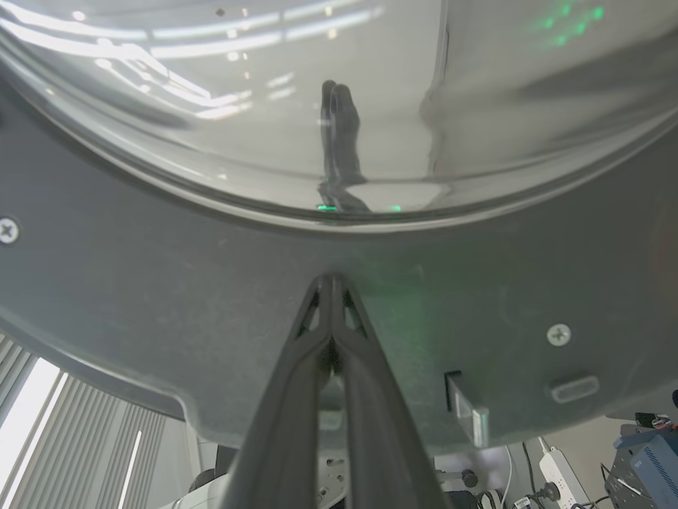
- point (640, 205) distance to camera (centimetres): 11.7
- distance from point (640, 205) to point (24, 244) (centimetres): 20.2
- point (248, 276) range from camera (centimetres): 11.0
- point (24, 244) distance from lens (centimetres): 10.3
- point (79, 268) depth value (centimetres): 10.5
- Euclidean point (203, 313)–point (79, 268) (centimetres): 4.2
